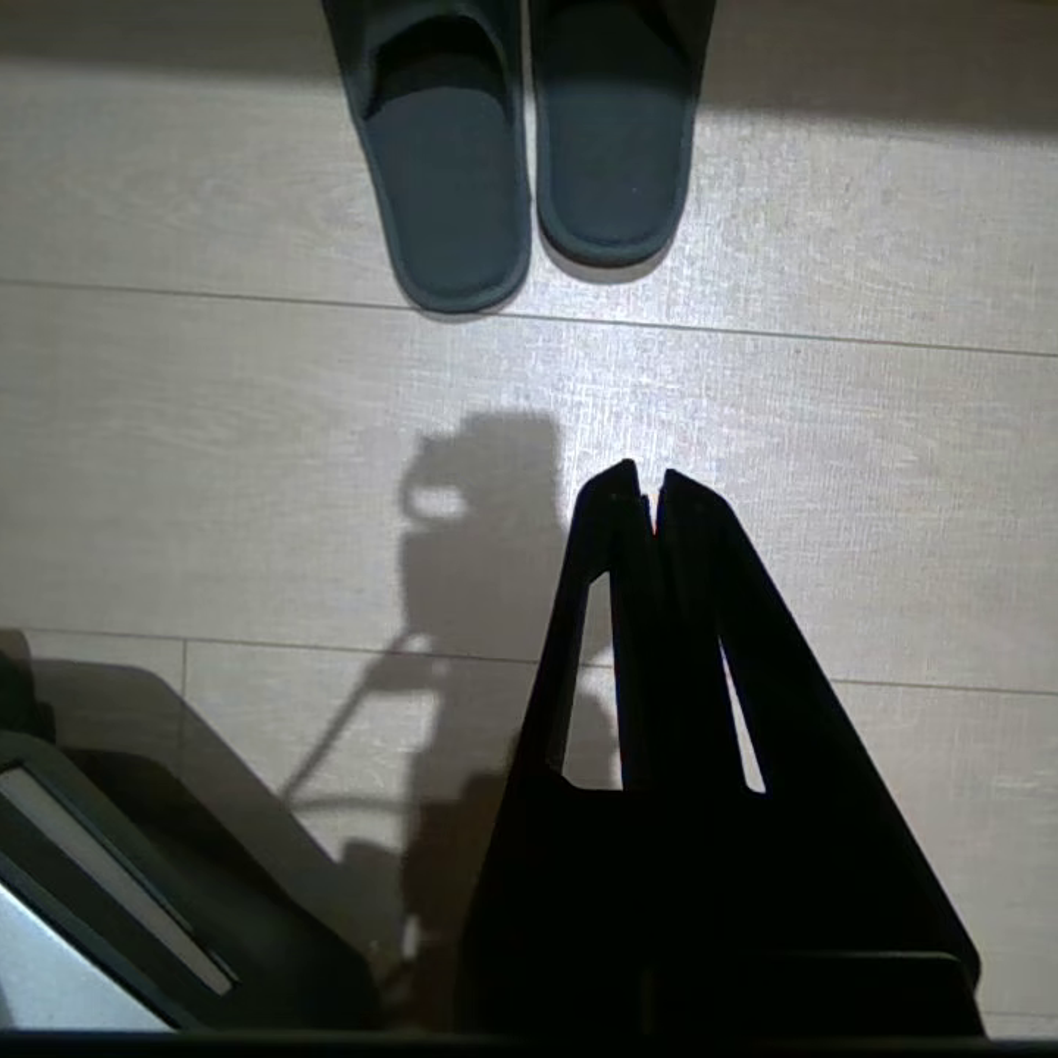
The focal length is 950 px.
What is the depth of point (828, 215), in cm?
53.2
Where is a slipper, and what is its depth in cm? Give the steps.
Location: (426, 49)
Edges: (366, 157), (523, 150)
Apparent span = √((523 - 366)² + (157 - 150)²) = 157 px
Real span ≈ 8.6 cm
Distance = focal length × real span / apparent span = 950 × 8.6 / 157 = 52.0 cm
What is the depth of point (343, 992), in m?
0.528
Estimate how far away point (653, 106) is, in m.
0.507
